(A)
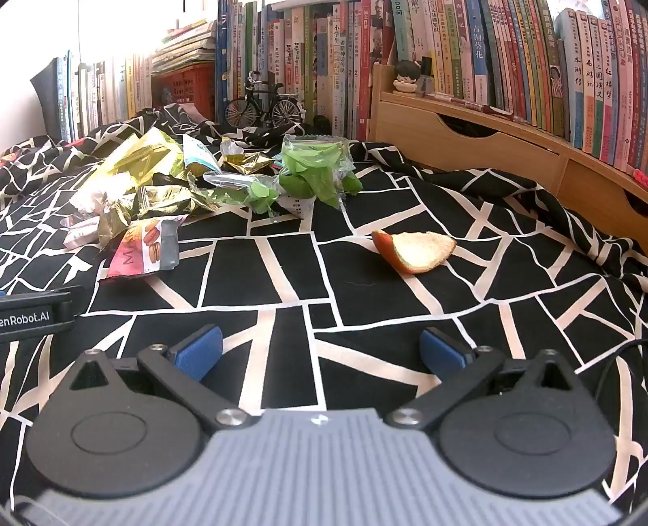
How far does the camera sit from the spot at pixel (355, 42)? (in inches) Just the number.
13.9

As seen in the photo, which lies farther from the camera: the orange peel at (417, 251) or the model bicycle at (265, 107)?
model bicycle

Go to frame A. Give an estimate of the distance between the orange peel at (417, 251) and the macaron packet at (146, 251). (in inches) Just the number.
7.2

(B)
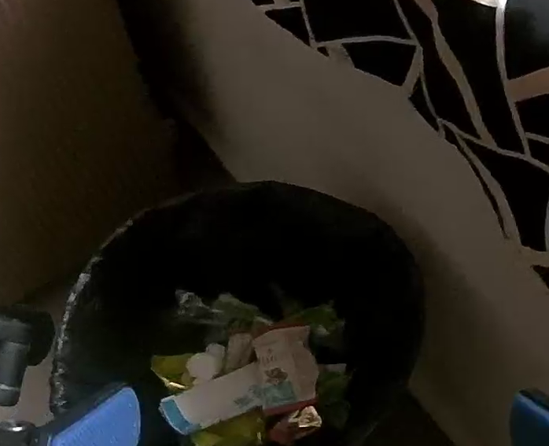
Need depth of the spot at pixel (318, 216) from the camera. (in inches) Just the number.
19.8

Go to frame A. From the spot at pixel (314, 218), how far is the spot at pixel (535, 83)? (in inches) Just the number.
13.0

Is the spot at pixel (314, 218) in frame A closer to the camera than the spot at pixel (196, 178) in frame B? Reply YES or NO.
YES.

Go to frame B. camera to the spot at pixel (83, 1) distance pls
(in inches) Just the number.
23.3

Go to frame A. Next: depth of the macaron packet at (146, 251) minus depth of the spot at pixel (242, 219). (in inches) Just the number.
-2.8

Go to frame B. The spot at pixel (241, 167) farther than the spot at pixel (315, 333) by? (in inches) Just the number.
10.7

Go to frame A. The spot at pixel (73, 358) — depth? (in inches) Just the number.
5.1

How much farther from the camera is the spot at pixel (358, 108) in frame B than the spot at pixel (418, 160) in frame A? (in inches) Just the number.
3.1

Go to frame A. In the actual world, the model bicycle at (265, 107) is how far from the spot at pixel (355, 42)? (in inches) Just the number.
8.1

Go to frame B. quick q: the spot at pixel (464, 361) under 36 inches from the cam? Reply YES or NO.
YES.

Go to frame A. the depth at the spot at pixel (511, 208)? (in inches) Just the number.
10.4

